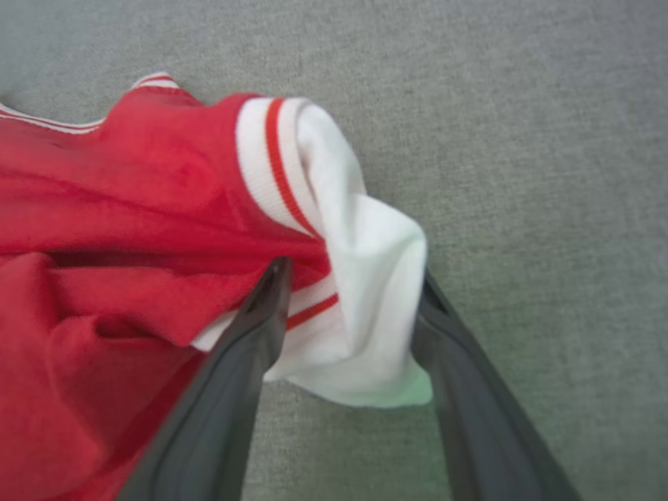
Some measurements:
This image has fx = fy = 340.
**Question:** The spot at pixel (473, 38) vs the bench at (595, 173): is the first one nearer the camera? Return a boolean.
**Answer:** false

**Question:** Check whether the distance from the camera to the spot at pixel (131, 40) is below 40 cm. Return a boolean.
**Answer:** true

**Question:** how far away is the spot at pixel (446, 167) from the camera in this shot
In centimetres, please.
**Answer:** 12.7 cm

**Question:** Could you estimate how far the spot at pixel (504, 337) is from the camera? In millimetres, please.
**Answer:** 109 mm

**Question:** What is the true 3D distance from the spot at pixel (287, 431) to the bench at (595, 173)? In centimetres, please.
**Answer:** 14.1 cm

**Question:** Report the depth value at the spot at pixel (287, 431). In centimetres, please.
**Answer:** 11.6 cm

